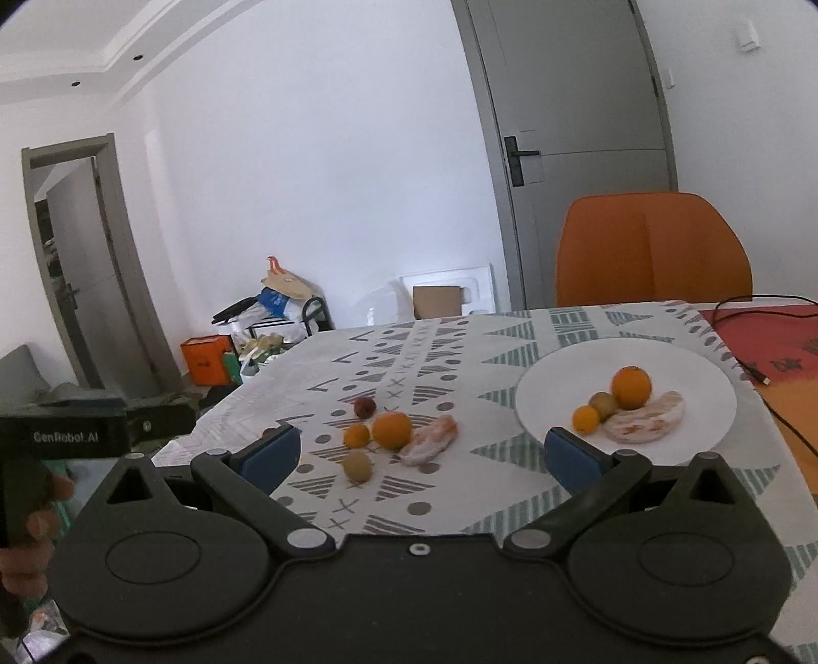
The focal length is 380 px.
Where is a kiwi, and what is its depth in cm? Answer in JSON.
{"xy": [357, 465], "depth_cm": 31.7}
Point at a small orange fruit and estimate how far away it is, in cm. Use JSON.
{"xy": [586, 418], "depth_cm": 29.7}
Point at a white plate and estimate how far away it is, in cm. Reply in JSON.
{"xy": [705, 387], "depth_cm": 27.8}
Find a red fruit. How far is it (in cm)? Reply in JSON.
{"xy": [364, 407], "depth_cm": 41.1}
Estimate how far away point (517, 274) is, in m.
1.766
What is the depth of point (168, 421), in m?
0.180
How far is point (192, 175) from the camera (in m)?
1.999
